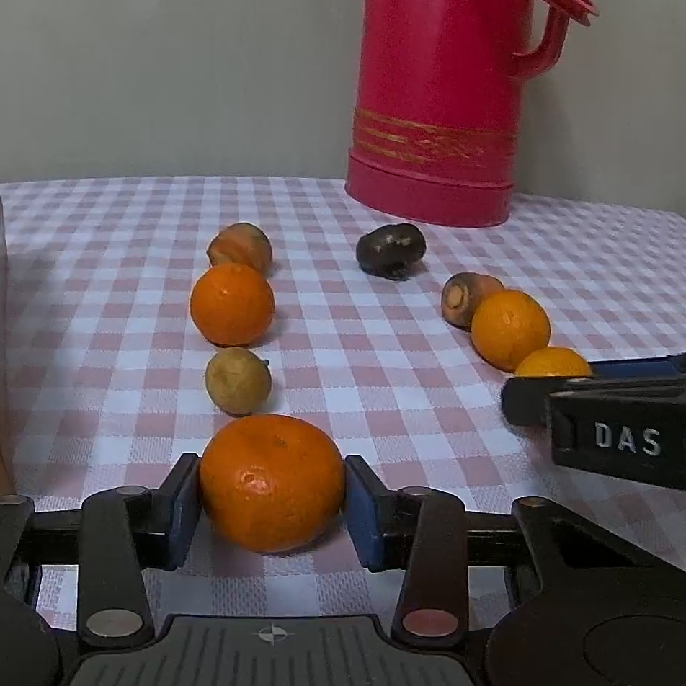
Looking at the tangerine @ (271, 475) and the mandarin @ (511, 326), what sits nearer the lens is the tangerine.
In reality, the small round yellow-brown fruit @ (238, 381) is 0.025 metres wide.
